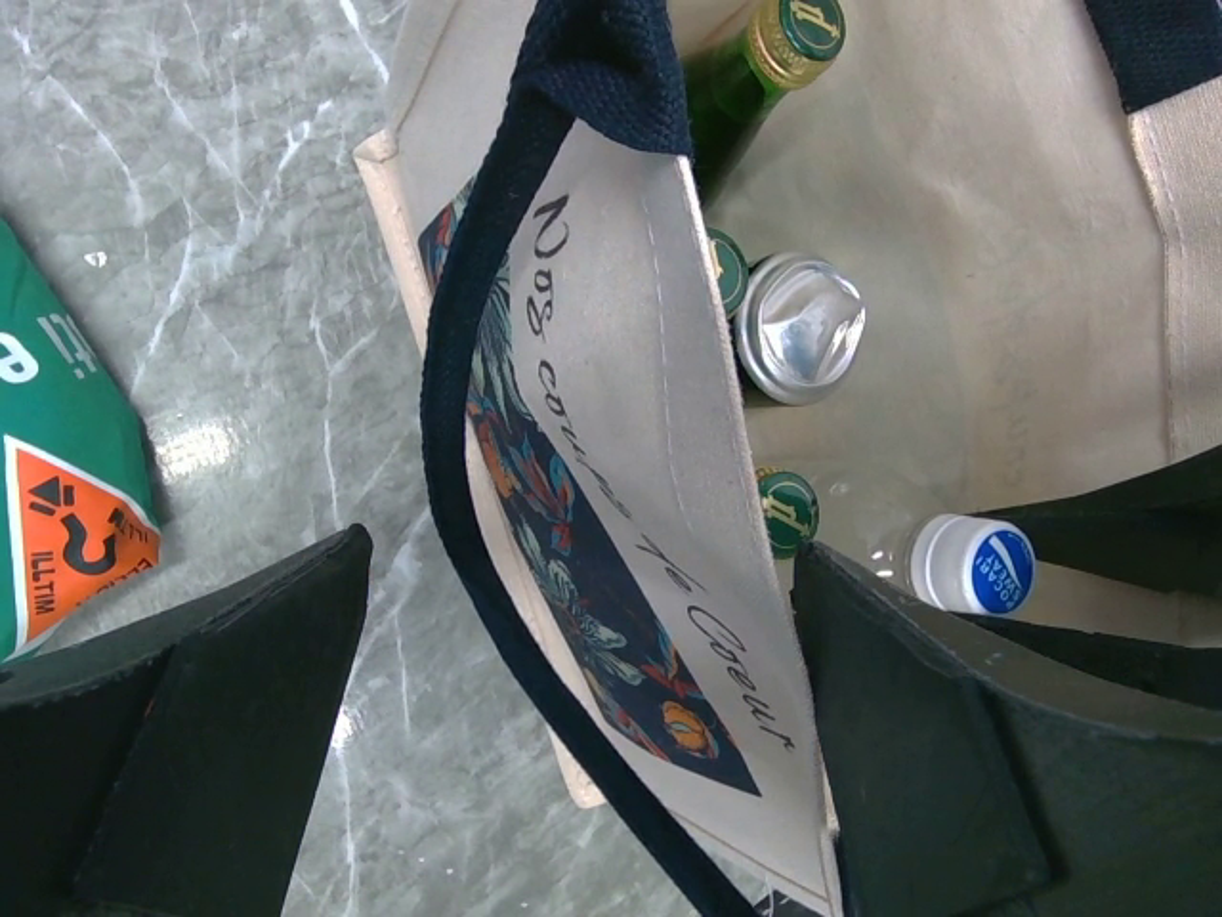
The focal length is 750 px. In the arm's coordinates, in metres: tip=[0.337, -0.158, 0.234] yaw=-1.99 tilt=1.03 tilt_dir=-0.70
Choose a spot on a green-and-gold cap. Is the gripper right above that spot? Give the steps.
Green-and-gold cap: pixel (795, 37)
Where the gripper would land: (402, 536)
Error right in the image ≈ 0.077 m
Error up in the image ≈ 0.149 m
Image right, in the arm's axes = (cos(yaw), sin(yaw)) = (cos(-1.99), sin(-1.99)) = (-0.407, -0.913)
Image up, in the arm's axes = (-sin(yaw), cos(yaw)) = (0.913, -0.407)
Move = error right * image right + error up * image up = 0.077 * (-0.407, -0.913) + 0.149 * (0.913, -0.407) = (0.105, -0.131) m
Target = tip + move = (0.337, -0.158) + (0.105, -0.131) = (0.442, -0.289) m
Length of the move = sqrt(0.105^2 + (-0.131)^2) = 0.168 m
Lined up (within 0.02 m)? 0.168 >= 0.02, so no
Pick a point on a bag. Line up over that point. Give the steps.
Bag: pixel (913, 170)
Where the gripper would land: (402, 536)
Error right in the image ≈ 0.146 m
Error up in the image ≈ 0.133 m
Image right, in the arm's axes = (cos(yaw), sin(yaw)) = (cos(-1.99), sin(-1.99)) = (-0.407, -0.913)
Image up, in the arm's axes = (-sin(yaw), cos(yaw)) = (0.913, -0.407)
Move = error right * image right + error up * image up = 0.146 * (-0.407, -0.913) + 0.133 * (0.913, -0.407) = (0.062, -0.187) m
Target = tip + move = (0.337, -0.158) + (0.062, -0.187) = (0.399, -0.345) m
Length of the move = sqrt(0.062^2 + (-0.187)^2) = 0.197 m
Lined up before moving (within 0.02 m)? 0.197 >= 0.02, so no
